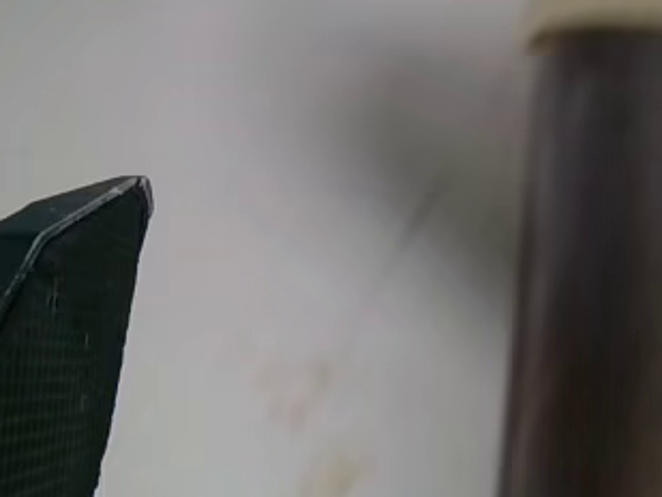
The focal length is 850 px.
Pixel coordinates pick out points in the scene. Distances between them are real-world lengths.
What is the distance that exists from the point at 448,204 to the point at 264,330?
0.130ft

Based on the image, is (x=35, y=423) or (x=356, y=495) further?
(x=356, y=495)

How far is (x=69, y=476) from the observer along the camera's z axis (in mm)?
79

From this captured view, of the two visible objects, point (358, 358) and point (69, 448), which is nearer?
point (69, 448)

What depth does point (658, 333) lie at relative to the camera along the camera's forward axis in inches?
4.94

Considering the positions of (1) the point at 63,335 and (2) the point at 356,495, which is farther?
(2) the point at 356,495

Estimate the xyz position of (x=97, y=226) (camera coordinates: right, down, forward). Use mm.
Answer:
(-23, -2, 85)

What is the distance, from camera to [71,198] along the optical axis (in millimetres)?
88

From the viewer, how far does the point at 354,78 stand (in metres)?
0.154

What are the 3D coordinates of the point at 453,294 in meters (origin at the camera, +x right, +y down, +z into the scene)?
(0.021, 0.008, 0.147)

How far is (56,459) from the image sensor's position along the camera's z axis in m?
0.076

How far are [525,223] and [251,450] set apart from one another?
0.201ft

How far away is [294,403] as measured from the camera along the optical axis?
15.1cm

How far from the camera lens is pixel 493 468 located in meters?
0.141

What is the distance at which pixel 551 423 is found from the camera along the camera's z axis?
5.09 inches

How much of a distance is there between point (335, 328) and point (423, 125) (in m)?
0.039

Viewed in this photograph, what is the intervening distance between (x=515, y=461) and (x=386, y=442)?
23mm

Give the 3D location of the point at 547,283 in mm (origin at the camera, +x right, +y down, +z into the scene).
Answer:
(34, 5, 134)

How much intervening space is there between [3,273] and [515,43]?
0.338 ft

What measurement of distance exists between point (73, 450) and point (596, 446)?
0.254ft

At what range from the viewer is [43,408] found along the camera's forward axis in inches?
2.89
